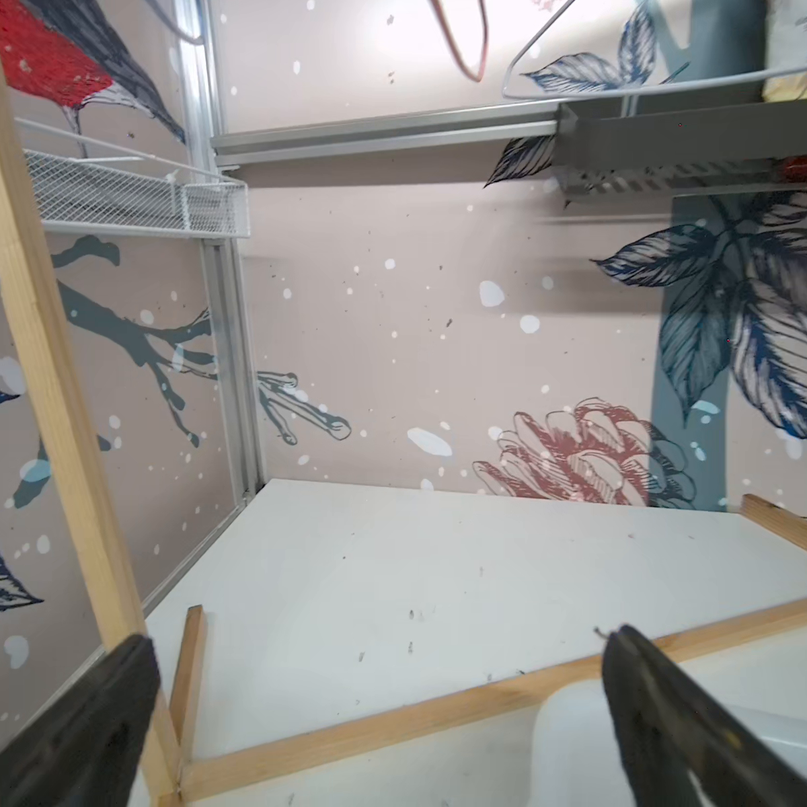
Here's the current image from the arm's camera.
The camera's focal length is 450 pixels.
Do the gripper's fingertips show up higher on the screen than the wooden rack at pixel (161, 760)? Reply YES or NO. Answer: YES
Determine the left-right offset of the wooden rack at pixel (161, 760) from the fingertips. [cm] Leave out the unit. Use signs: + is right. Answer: -11.3
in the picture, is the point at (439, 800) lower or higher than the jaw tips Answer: lower
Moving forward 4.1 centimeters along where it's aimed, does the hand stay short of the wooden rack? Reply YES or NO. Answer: YES
